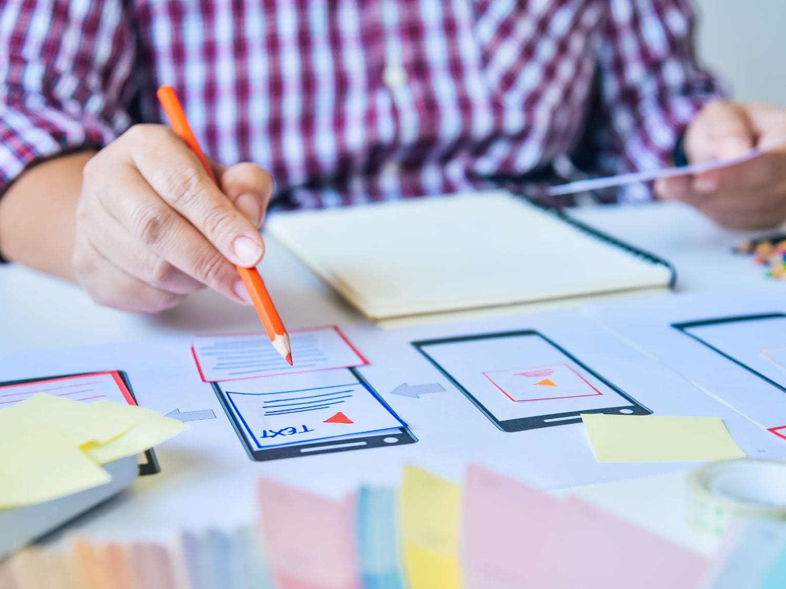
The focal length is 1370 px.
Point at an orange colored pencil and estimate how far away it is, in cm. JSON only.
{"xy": [244, 273], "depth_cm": 69.9}
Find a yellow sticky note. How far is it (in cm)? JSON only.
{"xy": [659, 438], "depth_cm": 62.7}
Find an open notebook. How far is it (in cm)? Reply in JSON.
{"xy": [460, 256], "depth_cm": 85.1}
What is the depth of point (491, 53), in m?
1.090
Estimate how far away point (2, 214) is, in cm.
87.2
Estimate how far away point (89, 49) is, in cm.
96.6
